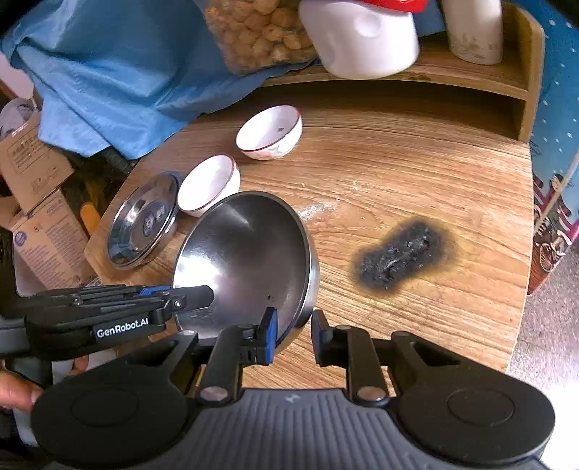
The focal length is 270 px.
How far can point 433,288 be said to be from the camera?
0.604 ft

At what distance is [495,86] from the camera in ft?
0.545

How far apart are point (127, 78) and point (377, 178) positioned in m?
0.544

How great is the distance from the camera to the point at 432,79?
205 mm

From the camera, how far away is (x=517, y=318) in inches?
5.61

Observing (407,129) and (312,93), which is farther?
(312,93)

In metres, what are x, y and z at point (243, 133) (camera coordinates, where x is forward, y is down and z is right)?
(0.329, -0.154, -0.067)

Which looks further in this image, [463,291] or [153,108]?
[153,108]

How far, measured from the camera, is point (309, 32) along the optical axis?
0.206 metres

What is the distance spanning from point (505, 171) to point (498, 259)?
0.319 feet

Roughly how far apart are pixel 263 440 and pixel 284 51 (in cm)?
36.3

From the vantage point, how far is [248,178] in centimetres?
33.0

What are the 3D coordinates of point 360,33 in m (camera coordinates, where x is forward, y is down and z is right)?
(0.173, -0.189, 0.058)

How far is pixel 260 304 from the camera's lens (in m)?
0.167

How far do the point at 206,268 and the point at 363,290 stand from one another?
12.1cm

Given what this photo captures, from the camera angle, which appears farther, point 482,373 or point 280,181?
point 280,181

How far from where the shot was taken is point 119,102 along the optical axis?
434 mm
